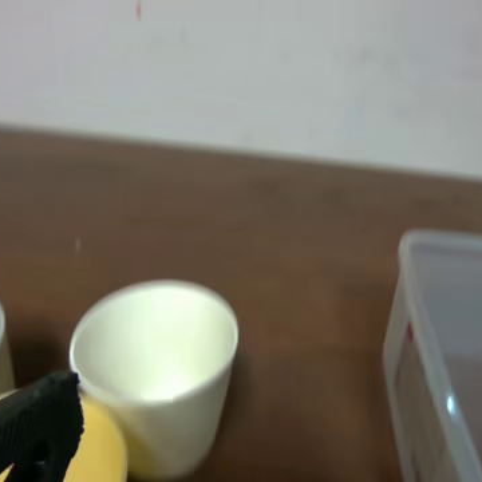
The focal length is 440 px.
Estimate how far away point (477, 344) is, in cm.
32.0
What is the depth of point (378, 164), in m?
0.598
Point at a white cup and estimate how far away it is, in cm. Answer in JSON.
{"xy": [155, 334], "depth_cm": 24.2}
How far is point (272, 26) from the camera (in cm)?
50.8
